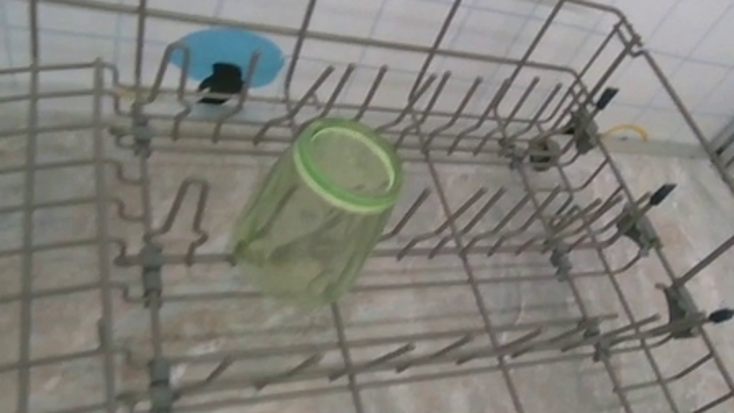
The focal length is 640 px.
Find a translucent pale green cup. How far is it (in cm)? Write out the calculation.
Pixel: (307, 230)
Edges: (271, 294), (366, 126)
Apparent size = sqrt((366 - 271)**2 + (294 - 126)**2) = 193 px
Physical size ~ 11.5 cm
Depth = focal length * physical size / apparent size = 640 * 11.5 / 193 = 38.1 cm
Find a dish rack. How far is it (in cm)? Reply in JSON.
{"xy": [77, 186], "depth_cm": 42.4}
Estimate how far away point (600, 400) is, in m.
0.496
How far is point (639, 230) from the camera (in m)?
0.511
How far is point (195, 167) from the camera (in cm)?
47.8
